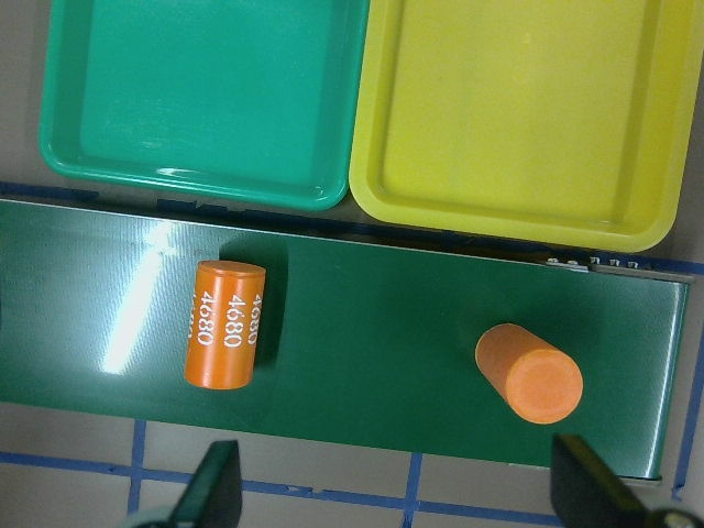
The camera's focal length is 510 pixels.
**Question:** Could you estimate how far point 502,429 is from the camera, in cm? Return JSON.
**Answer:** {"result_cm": 38.2}

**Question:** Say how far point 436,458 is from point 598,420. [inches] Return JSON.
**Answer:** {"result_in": 5.6}

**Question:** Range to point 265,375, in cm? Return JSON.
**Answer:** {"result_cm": 38.3}

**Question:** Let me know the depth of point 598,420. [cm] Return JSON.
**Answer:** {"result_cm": 38.1}

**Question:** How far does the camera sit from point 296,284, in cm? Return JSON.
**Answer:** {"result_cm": 37.6}

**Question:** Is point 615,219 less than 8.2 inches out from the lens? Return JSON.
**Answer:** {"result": false}

